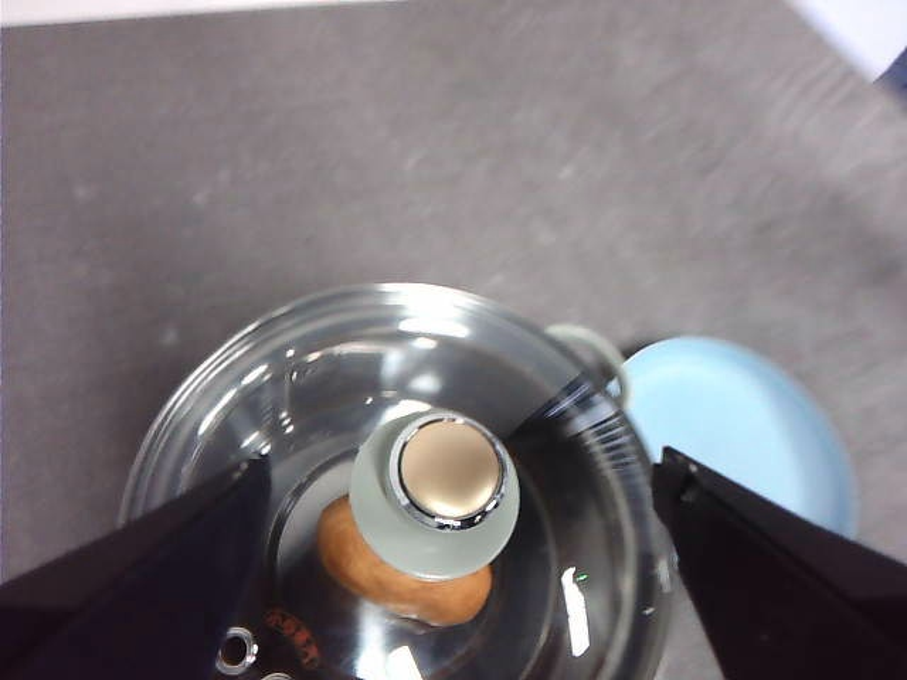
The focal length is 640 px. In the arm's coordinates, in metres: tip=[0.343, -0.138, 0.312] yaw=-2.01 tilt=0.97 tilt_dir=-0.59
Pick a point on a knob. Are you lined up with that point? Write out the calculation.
Knob: at (451, 475)
Where the gripper would land if lowered straight down: (362, 653)
Gap right in the picture ≈ 0.019 m
Gap up in the picture ≈ 0.043 m
Picture right, in the arm's axes = (cos(yaw), sin(yaw)) = (cos(-2.01), sin(-2.01)) = (-0.425, -0.905)
Picture up, in the arm's axes = (-sin(yaw), cos(yaw)) = (0.905, -0.425)
Move = gap right × picture right + gap up × picture up = 0.019 × (-0.425, -0.905) + 0.043 × (0.905, -0.425) = (0.031, -0.035) m
Goal = tip + move = (0.343, -0.138) + (0.031, -0.035) = (0.374, -0.173) m
Distance to move = √(0.031² + (-0.035)²) = 0.047 m
Lined up (within 0.02 m)? 0.047 ≥ 0.02, so no
